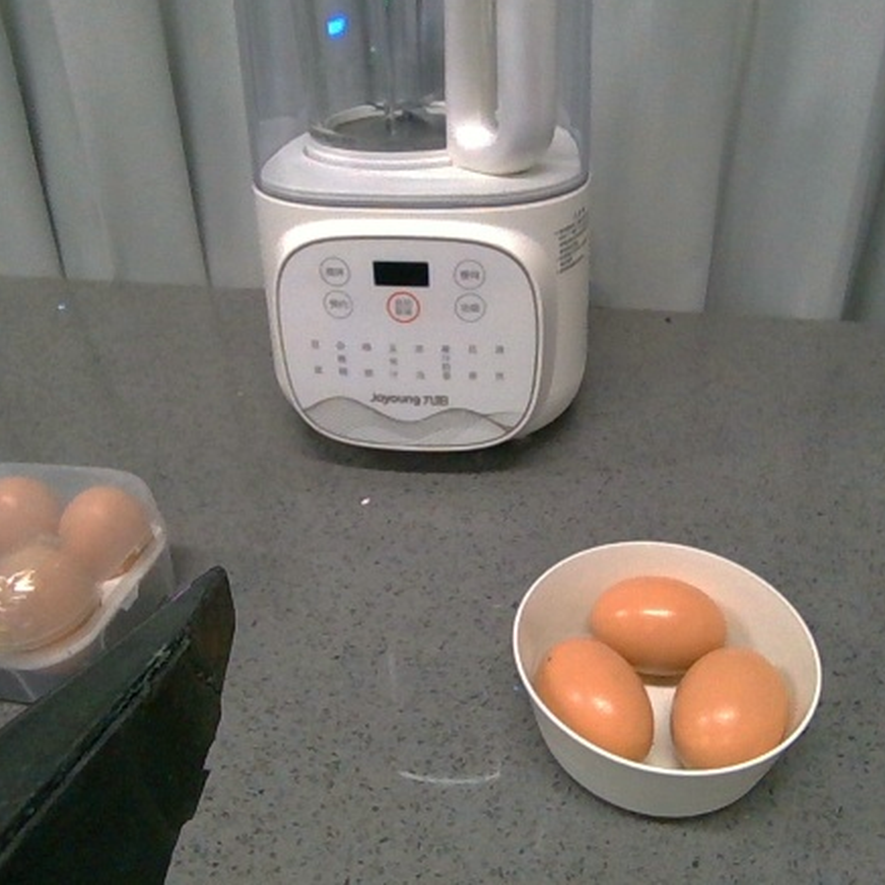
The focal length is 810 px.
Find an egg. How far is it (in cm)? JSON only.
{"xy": [587, 683], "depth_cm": 31.0}
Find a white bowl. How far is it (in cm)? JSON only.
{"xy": [654, 788], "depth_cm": 28.4}
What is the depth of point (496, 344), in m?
0.447
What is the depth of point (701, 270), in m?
0.702
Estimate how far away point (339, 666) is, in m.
0.369
